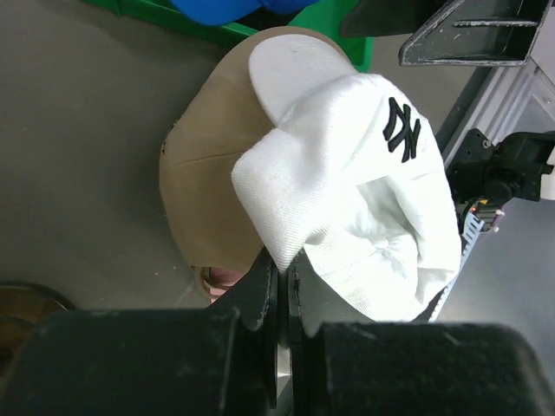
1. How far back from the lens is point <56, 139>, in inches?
15 in
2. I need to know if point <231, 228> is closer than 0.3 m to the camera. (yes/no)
Yes
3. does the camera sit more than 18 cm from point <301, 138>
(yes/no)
No
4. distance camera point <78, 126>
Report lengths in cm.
38 cm
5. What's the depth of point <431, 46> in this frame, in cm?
21 cm
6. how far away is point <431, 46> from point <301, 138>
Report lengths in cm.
14 cm
